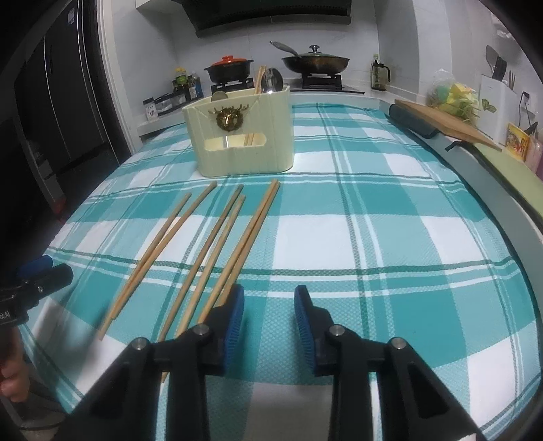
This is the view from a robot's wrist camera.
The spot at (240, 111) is 0.102 m above the table.
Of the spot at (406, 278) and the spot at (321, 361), the spot at (321, 361) is higher.
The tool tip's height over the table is 0.037 m.
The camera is 0.154 m above the table.
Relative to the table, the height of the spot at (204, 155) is 0.039 m.
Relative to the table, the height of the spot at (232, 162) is 0.023 m.
